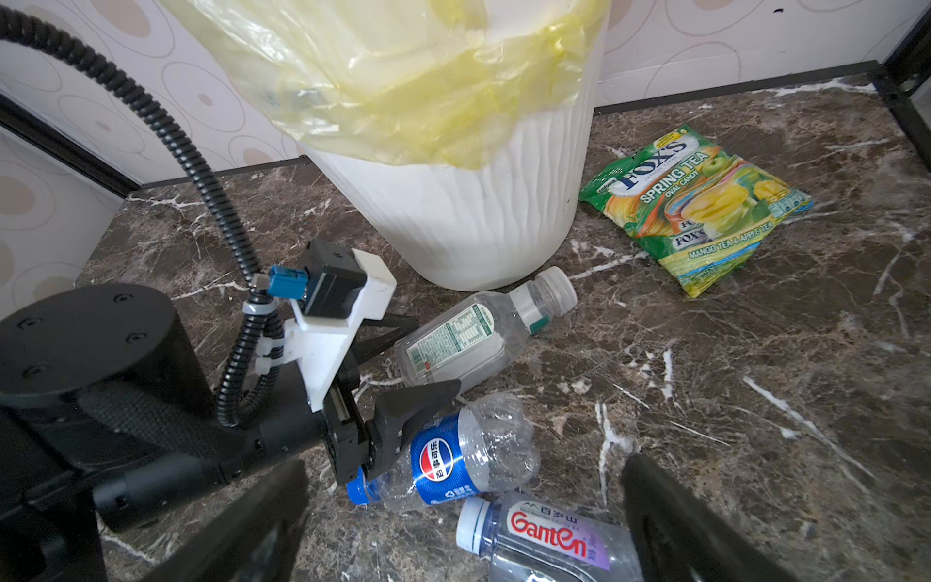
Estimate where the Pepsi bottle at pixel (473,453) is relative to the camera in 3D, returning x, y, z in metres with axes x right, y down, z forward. [0.006, 0.110, 0.230]
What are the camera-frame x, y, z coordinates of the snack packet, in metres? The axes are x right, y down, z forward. [0.207, -0.079, 0.304]
